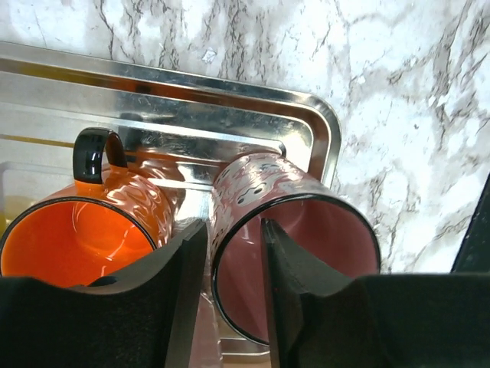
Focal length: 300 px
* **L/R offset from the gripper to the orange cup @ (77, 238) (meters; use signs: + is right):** -0.13
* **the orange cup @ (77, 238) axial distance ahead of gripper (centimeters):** 4
